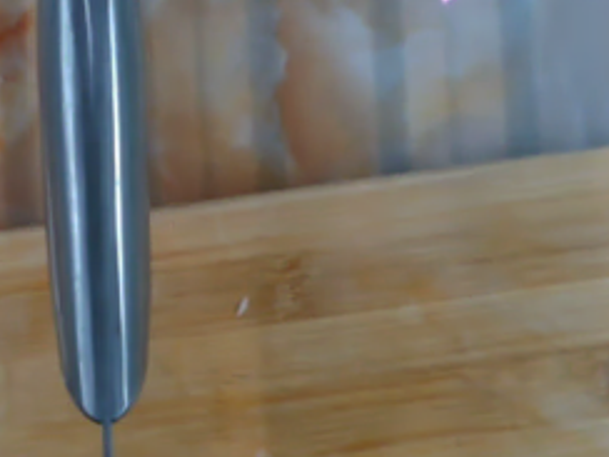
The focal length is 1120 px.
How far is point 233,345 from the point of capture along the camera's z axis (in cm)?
34.1

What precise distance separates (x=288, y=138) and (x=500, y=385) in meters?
0.098

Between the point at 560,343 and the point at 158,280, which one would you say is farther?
the point at 560,343

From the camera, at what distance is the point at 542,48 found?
0.374 m

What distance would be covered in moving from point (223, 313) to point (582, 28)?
5.78 inches

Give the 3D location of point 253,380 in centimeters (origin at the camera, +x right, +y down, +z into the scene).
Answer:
(-1.5, 4.6, 34.2)

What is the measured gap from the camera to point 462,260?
1.159ft

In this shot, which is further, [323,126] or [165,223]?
[323,126]

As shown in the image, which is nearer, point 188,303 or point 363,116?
point 188,303

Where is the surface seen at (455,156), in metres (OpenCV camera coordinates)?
(0.047, -0.023, 0.369)

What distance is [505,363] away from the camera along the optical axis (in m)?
0.356

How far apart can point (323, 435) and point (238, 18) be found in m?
0.132

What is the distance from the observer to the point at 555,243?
35.8 centimetres

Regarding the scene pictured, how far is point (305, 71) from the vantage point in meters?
0.361

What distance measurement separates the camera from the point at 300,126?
361mm

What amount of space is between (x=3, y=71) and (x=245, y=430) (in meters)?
0.134

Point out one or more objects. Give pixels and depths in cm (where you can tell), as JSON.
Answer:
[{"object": "knife handle", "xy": [96, 133]}, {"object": "board", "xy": [510, 345], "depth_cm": 35.6}]

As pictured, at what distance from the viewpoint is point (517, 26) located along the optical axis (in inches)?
14.65
